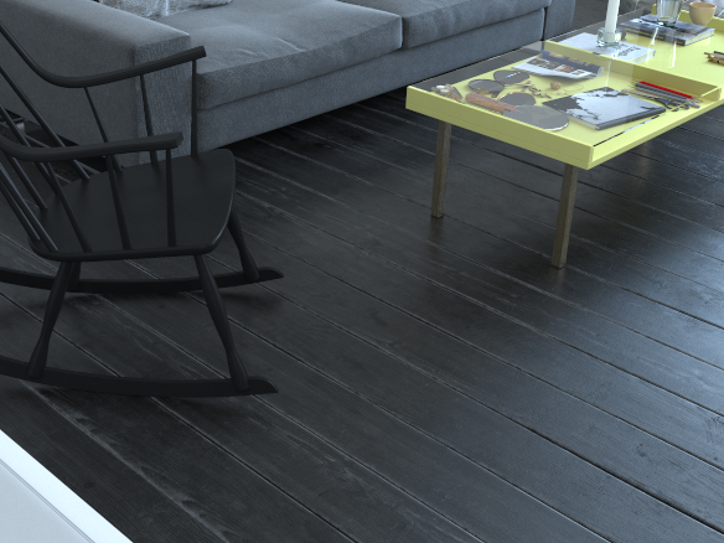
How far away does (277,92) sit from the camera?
3.57m

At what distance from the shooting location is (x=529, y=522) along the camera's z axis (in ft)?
6.96

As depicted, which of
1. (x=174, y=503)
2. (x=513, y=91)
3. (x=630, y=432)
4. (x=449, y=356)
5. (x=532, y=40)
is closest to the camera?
(x=174, y=503)

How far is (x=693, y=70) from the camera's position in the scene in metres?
10.5

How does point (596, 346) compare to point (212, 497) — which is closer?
point (212, 497)

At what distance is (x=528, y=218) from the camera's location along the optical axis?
3.29 m

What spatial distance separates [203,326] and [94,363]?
293mm

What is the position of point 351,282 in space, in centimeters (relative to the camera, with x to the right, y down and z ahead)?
(-3, 3, 290)

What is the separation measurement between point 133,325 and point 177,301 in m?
0.15

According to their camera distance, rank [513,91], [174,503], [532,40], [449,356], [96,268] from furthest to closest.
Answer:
[513,91] > [532,40] > [96,268] > [449,356] > [174,503]

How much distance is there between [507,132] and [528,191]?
0.59m

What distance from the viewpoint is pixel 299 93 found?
3.65 metres

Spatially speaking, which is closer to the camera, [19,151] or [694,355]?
[19,151]

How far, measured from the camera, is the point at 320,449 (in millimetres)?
2278

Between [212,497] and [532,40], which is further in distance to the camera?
[532,40]

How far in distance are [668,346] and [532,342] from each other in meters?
0.33

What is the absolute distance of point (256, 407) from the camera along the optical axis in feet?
7.86

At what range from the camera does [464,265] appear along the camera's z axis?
3.01m

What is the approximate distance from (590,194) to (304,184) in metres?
0.90

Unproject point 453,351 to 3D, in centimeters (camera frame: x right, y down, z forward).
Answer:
(21, 19, 263)

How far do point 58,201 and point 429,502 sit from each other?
1.09m

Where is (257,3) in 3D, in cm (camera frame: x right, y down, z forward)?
(-38, -97, 389)

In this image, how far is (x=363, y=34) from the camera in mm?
3755
